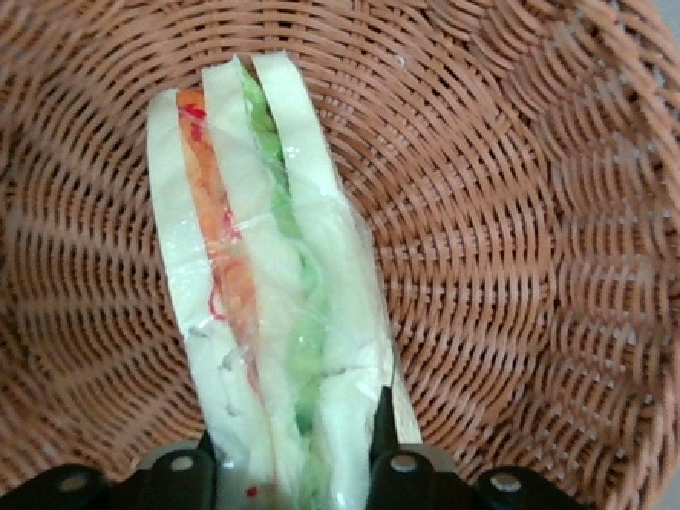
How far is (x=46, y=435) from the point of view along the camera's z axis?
246 mm

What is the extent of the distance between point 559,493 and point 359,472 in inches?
1.61

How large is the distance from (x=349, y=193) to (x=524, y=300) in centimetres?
7.7

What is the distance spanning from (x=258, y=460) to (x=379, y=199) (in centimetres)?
11.7

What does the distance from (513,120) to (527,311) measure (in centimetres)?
7.2

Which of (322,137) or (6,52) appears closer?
(322,137)

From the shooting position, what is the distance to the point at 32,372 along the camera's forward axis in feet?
0.81

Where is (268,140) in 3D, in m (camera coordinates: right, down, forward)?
(-0.017, -0.028, 0.141)

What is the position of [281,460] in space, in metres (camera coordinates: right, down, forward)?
(-0.012, 0.043, 0.128)

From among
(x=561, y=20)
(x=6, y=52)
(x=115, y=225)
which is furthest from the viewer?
(x=115, y=225)

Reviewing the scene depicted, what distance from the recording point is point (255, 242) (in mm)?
135

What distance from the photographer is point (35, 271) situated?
236 millimetres

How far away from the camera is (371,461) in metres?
0.13

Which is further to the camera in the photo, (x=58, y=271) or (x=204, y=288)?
(x=58, y=271)

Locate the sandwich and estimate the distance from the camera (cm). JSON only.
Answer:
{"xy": [259, 264], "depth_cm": 13.4}

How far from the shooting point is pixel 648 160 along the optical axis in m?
0.17

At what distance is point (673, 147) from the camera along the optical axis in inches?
6.50

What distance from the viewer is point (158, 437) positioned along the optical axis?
9.75 inches
